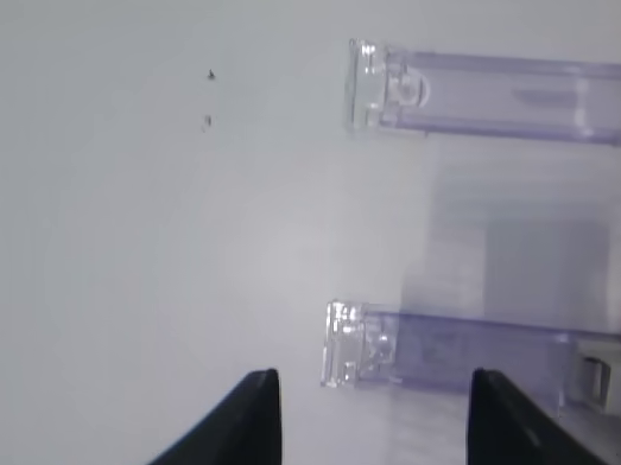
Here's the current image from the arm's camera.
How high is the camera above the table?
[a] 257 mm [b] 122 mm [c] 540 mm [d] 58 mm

a

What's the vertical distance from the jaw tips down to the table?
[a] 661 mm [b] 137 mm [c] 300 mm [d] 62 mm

b

